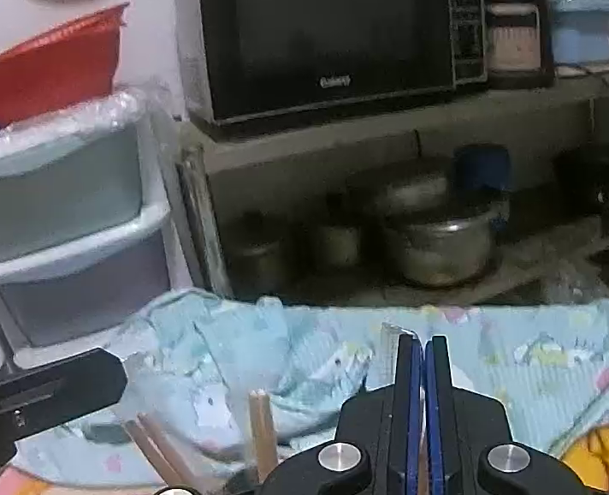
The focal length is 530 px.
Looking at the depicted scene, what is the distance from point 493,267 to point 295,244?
40.6 centimetres

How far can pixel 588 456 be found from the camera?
37.9cm

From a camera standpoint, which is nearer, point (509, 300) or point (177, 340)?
point (177, 340)

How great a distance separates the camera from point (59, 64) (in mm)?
659

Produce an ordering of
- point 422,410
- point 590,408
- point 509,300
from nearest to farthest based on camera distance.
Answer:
1. point 422,410
2. point 590,408
3. point 509,300

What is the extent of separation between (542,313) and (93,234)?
2.066 ft

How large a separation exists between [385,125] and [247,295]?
455mm

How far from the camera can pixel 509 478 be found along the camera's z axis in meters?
0.07

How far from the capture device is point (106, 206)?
74.3cm

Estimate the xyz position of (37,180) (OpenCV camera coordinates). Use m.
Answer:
(-0.388, -0.088, 0.680)

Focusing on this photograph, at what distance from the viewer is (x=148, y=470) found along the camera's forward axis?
1.531 feet

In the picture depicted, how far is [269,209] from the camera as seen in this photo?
1.15 m

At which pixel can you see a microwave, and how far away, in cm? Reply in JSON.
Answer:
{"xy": [332, 30], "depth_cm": 71.4}

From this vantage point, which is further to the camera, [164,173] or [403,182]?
[403,182]

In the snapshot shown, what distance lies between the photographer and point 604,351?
1.561ft

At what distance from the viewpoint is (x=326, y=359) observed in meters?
0.50

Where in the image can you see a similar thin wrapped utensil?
(385, 338)

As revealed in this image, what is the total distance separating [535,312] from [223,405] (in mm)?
376

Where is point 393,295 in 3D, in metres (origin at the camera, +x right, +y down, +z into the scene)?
(0.162, 0.090, 0.963)
